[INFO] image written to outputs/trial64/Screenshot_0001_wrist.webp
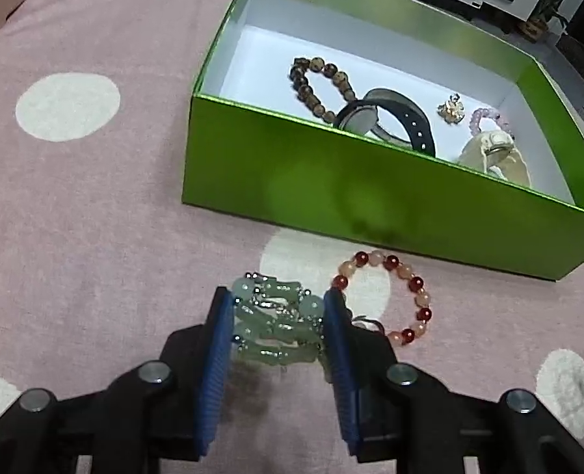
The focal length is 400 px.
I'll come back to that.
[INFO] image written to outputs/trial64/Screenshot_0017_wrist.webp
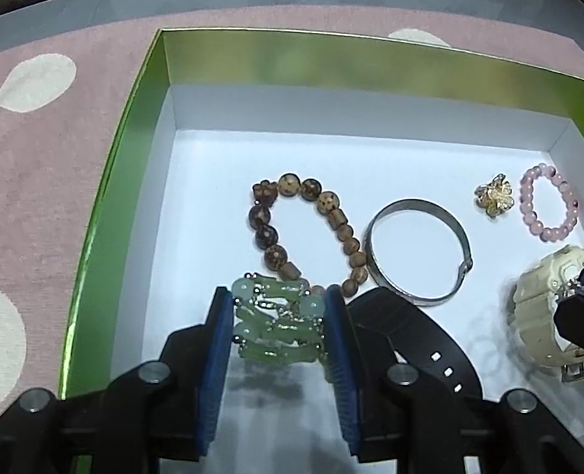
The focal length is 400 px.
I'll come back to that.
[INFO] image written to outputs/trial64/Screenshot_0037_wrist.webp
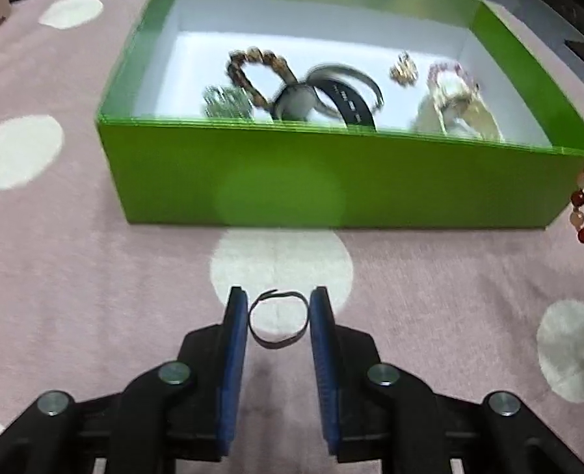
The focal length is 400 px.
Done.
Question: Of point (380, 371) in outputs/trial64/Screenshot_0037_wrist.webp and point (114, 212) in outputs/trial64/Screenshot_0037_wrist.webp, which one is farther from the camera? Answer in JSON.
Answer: {"estimate": "point (114, 212) in outputs/trial64/Screenshot_0037_wrist.webp"}

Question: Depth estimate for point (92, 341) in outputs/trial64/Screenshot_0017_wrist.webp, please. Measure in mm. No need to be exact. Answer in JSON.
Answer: {"estimate_mm": 108}

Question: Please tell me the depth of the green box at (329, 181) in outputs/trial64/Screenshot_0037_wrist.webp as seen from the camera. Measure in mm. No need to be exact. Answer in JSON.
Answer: {"estimate_mm": 182}

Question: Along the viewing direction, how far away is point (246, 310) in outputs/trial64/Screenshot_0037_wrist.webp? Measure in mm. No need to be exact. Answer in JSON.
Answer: {"estimate_mm": 114}

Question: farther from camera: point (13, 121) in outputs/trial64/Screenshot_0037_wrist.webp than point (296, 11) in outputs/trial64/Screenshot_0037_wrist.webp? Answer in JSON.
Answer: {"estimate": false}

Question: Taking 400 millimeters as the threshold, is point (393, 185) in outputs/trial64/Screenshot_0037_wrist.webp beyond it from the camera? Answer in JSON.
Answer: {"estimate": false}

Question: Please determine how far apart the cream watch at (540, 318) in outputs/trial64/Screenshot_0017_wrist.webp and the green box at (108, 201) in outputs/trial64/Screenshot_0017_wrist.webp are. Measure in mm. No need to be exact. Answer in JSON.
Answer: {"estimate_mm": 190}

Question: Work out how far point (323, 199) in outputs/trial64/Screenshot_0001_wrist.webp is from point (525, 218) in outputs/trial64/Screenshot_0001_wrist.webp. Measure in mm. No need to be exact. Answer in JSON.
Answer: {"estimate_mm": 113}

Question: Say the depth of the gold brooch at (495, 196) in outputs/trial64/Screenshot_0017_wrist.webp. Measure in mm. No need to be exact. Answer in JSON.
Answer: {"estimate_mm": 212}

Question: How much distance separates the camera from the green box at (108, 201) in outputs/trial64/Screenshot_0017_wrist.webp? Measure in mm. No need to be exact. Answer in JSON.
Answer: {"estimate_mm": 123}

